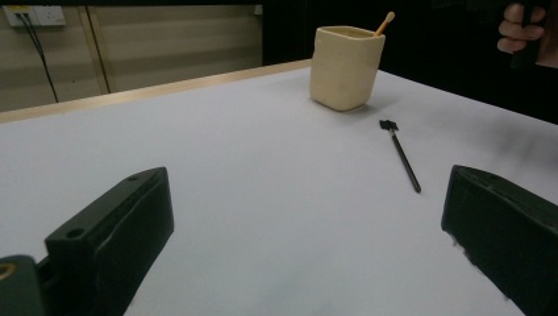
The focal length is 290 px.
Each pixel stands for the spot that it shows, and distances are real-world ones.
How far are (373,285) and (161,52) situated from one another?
1559 millimetres

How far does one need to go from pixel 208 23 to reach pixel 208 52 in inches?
6.01

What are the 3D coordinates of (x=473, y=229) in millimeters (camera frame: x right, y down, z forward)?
(55, 20, 80)

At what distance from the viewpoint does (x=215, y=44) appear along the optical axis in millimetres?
1631

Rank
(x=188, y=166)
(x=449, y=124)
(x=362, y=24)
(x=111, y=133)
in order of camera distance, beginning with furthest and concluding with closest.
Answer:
(x=362, y=24) → (x=449, y=124) → (x=111, y=133) → (x=188, y=166)

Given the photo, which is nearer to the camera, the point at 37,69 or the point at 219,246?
the point at 219,246

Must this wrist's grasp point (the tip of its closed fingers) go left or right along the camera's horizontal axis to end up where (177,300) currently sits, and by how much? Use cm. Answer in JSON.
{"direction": "left", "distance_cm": 7.5}

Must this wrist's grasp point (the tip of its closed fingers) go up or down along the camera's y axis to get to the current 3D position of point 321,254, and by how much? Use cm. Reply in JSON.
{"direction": "down", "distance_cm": 6.8}

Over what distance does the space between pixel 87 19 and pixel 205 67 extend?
61.1cm

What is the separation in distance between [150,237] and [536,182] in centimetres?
41.5

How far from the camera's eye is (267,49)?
4.806ft

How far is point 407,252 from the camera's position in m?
0.228

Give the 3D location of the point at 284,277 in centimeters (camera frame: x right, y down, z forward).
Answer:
(0.5, 8.4, 20.0)

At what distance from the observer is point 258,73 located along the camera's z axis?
2.087 feet

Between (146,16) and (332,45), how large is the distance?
127.8 cm

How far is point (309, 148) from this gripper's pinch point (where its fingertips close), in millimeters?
238

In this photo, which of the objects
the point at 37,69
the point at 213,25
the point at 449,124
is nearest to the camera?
the point at 449,124

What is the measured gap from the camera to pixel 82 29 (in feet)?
3.926

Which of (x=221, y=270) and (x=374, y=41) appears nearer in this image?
(x=221, y=270)

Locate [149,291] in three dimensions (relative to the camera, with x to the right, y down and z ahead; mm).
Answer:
(-83, 87, 183)

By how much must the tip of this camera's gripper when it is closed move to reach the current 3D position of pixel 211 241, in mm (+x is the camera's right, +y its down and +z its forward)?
(-63, 58, 108)

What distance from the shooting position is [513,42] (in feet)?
1.107

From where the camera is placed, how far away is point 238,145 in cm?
34.1

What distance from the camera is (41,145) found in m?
0.308

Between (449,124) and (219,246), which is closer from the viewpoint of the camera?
(219,246)

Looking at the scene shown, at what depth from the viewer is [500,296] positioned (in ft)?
0.661

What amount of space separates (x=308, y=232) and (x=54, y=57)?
1420 millimetres
